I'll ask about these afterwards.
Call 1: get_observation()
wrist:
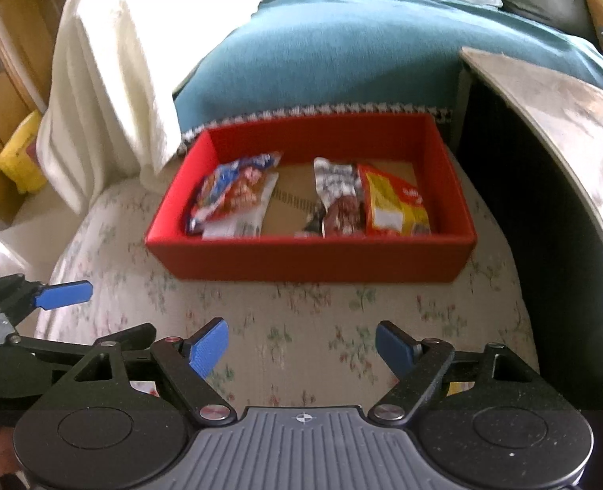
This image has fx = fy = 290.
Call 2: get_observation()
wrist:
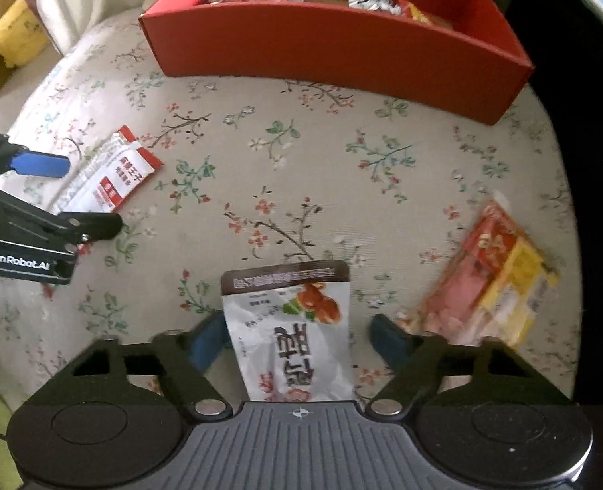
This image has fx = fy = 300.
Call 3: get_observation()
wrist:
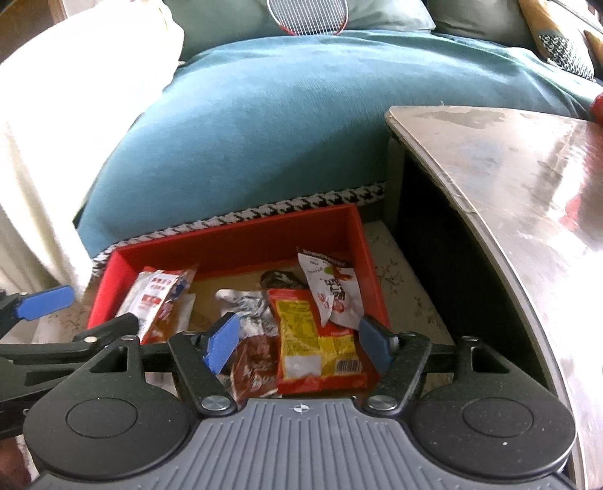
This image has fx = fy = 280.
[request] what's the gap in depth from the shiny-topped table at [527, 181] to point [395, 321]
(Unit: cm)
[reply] 9.9 centimetres more distance.
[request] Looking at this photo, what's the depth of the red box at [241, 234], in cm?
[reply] About 27.8 centimetres.
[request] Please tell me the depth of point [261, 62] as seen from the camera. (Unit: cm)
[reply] I'd estimate 38.2 centimetres.
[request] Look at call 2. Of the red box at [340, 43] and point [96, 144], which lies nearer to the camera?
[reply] the red box at [340, 43]
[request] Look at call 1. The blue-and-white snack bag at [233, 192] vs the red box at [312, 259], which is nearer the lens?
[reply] The nearer one is the red box.
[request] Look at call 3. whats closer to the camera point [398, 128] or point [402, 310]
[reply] Should be point [398, 128].
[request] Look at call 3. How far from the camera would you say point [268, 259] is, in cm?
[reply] It's about 30.9 centimetres away.
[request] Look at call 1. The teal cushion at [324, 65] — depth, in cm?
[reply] Roughly 28.7 centimetres from the viewpoint.
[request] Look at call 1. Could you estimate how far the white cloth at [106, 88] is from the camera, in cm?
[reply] Looks like 25.6 centimetres.
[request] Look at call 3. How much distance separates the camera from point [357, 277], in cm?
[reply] Looks like 27.5 centimetres.
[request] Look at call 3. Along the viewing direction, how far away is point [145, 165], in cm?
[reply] 24.0 centimetres, roughly.
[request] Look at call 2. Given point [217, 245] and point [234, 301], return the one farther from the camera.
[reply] Farther: point [217, 245]
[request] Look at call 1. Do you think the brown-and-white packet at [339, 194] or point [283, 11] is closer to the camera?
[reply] Closer: the brown-and-white packet at [339, 194]
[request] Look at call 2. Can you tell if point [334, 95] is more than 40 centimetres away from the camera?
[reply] No.
